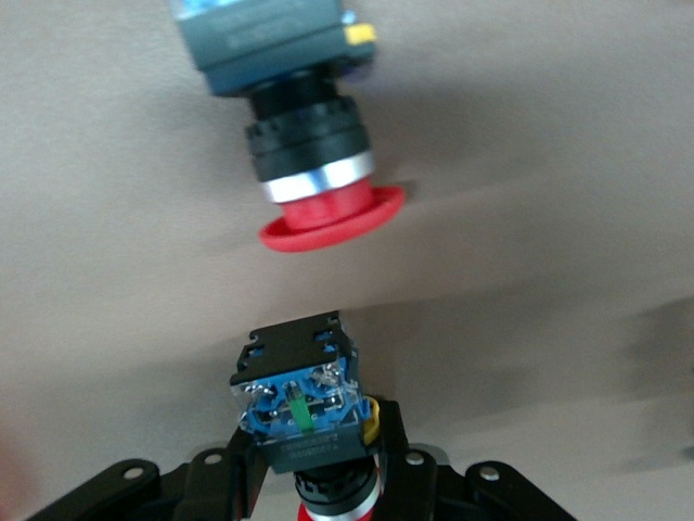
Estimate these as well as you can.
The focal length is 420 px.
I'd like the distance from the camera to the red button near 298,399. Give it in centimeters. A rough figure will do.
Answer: 12 cm
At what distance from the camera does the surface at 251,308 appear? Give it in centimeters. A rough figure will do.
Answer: 15 cm
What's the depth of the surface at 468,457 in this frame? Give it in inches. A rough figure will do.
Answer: 7 in
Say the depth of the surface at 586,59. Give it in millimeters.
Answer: 114 mm
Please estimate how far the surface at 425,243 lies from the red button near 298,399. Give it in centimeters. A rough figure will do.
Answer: 6 cm
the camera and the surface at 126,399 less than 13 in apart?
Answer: Yes
